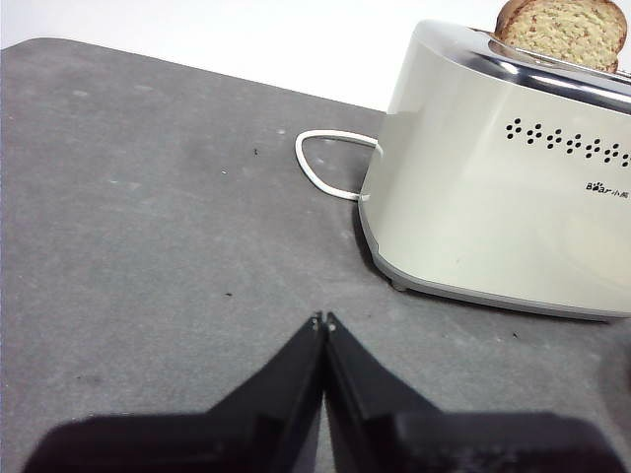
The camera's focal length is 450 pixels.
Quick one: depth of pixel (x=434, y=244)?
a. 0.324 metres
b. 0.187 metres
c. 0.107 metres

a.

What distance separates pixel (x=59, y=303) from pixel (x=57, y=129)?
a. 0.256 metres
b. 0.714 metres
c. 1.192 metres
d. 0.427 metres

a.

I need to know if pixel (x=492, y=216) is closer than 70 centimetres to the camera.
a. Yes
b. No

a.

